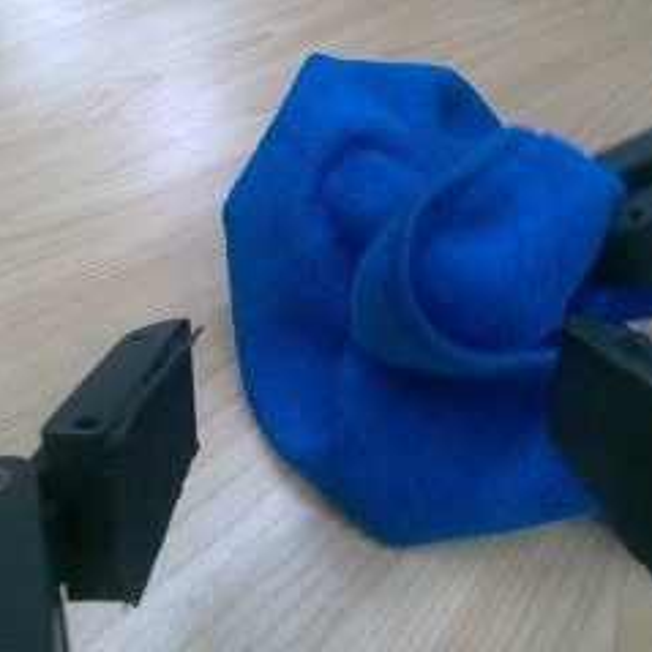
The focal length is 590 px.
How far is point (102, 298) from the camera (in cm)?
19.8
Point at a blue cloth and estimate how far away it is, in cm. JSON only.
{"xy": [418, 214], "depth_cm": 12.5}
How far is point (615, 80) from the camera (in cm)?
32.0
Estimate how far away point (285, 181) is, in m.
0.166
